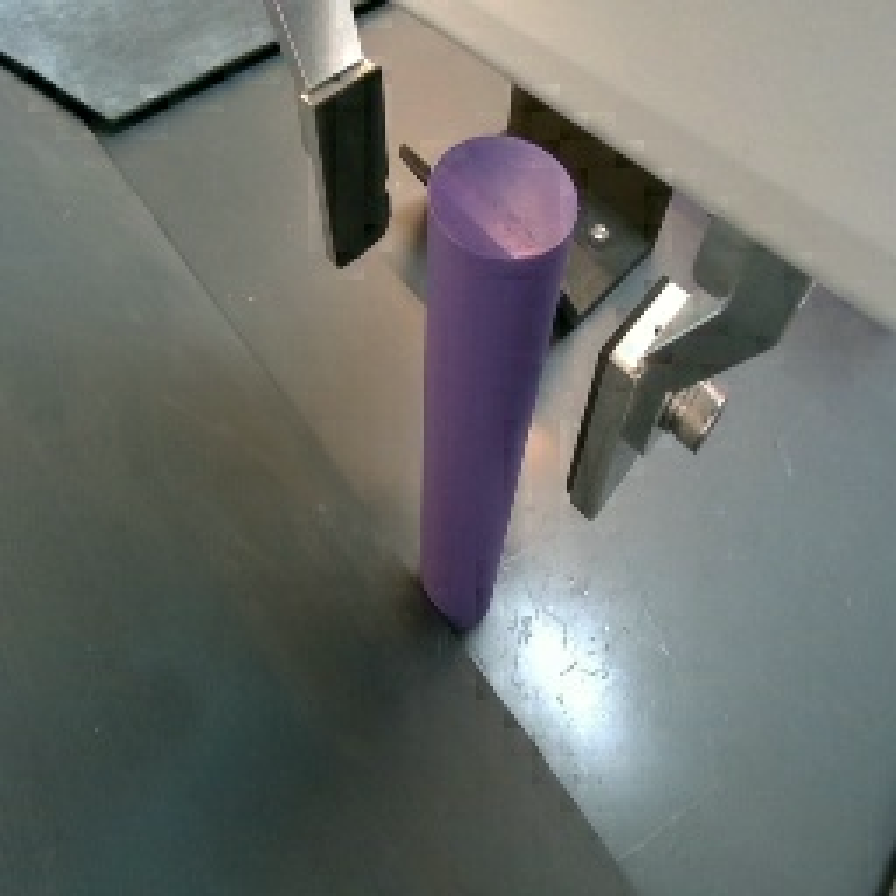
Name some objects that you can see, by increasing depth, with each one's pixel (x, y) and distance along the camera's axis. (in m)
purple cylinder: [502, 211]; 0.113 m
black metal bracket: [617, 225]; 0.333 m
black mat: [110, 61]; 0.364 m

